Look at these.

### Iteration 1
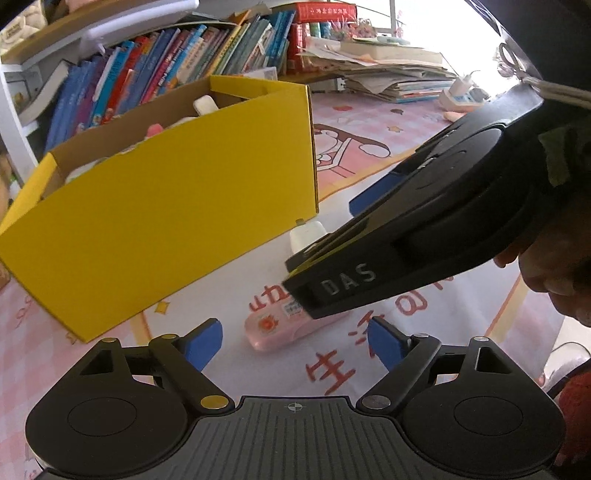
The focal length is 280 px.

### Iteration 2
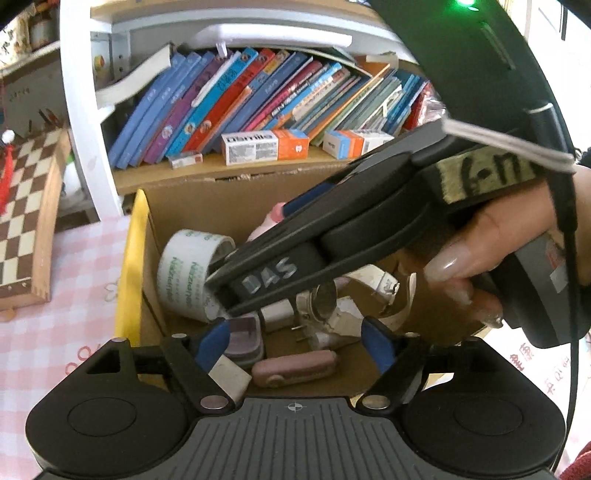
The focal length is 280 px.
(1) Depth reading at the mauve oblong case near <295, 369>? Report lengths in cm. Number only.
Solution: 20.0
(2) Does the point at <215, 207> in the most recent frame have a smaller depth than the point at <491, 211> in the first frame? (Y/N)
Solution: N
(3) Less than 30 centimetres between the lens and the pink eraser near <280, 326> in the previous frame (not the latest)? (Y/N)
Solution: Y
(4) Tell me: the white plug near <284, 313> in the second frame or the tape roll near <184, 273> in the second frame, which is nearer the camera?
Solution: tape roll
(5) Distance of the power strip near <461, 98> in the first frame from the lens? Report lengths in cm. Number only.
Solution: 43.1
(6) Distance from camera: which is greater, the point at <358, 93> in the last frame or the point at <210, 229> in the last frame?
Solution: point at <358, 93> in the last frame
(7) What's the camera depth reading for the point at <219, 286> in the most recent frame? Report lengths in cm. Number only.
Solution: 9.4
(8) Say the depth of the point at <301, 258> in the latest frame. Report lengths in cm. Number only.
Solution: 8.4
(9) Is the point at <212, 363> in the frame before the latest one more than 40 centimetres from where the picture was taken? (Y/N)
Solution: N
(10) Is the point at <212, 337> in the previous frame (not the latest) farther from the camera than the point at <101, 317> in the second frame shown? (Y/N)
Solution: N
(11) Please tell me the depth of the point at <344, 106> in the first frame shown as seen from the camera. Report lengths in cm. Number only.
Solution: 47.6
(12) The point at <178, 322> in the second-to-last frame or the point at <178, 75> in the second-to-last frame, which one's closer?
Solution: point at <178, 322> in the second-to-last frame
